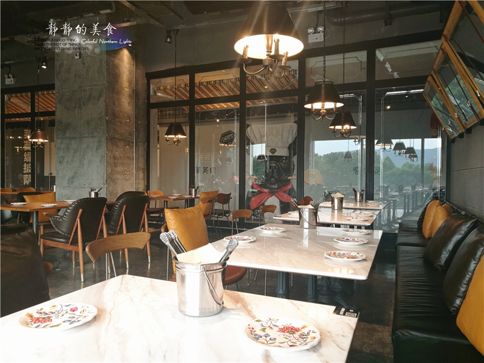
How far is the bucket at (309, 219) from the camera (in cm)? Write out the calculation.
Opposite edges: (308, 208), (308, 228)
Physical size ~ 13.0 cm
Size in the image = 228 - 208 = 20 px
Focal length ~ 380 px
Distance from the camera = focal length * physical size / size in the image = 380 * 13.0 / 20 = 247.0 cm
